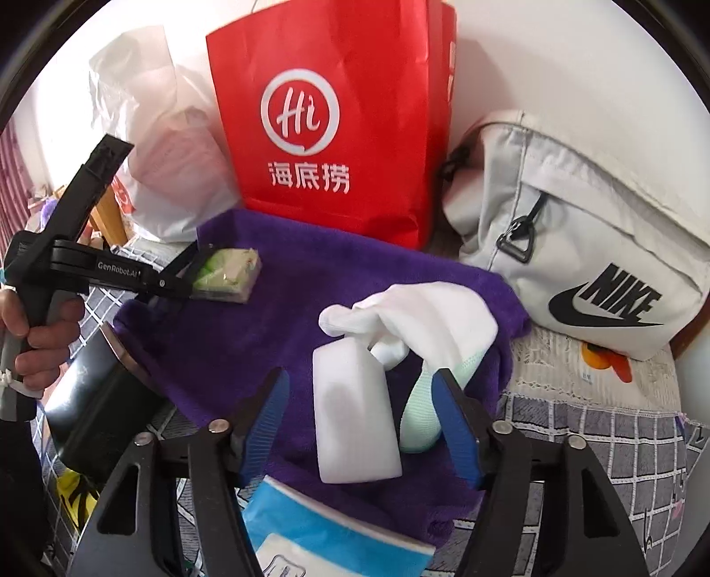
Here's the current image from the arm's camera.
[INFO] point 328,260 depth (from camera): 27.6 cm
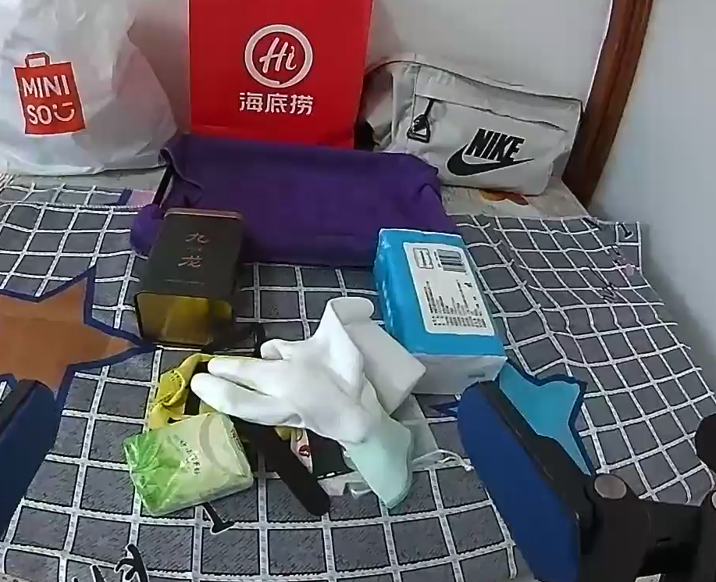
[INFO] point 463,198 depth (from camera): 68.0 cm
